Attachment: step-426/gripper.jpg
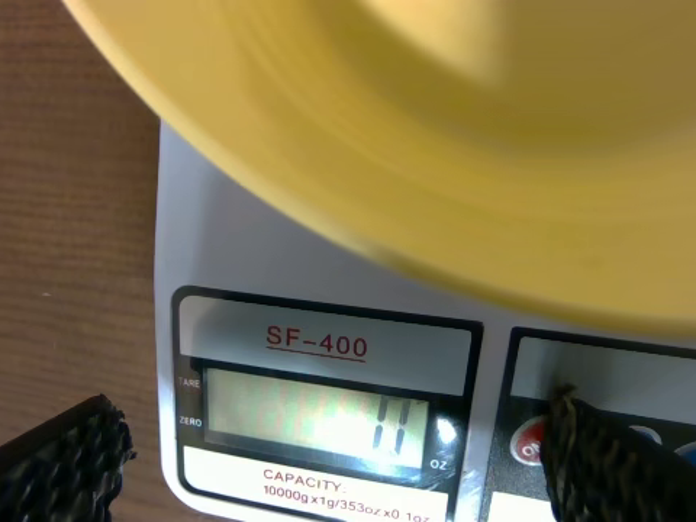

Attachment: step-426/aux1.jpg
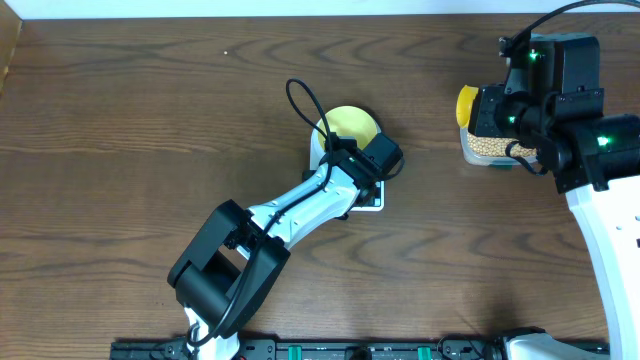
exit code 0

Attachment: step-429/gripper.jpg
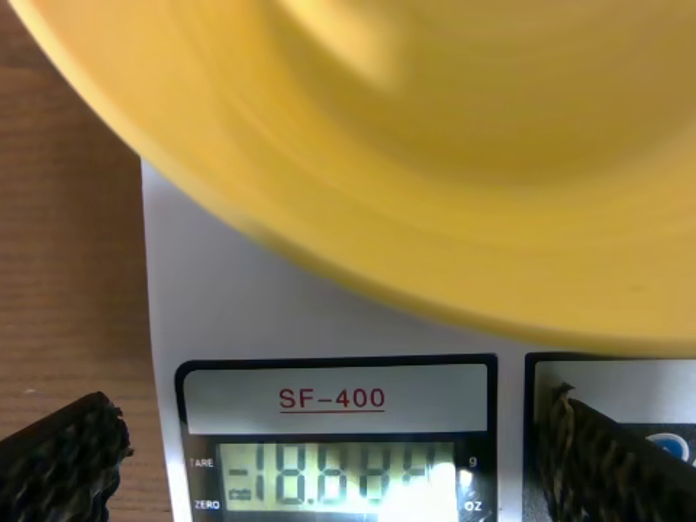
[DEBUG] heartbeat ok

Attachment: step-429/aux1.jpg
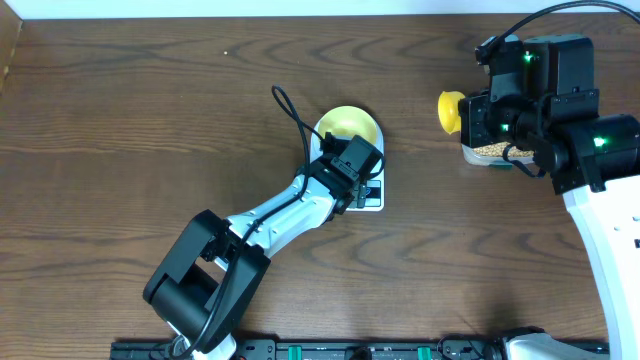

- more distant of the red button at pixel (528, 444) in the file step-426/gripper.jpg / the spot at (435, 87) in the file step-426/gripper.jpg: the red button at pixel (528, 444) in the file step-426/gripper.jpg
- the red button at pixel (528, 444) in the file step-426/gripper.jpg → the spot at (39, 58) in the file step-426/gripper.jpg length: 15.9 centimeters
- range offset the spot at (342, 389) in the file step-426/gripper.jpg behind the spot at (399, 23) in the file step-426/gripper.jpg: 3.0 centimeters
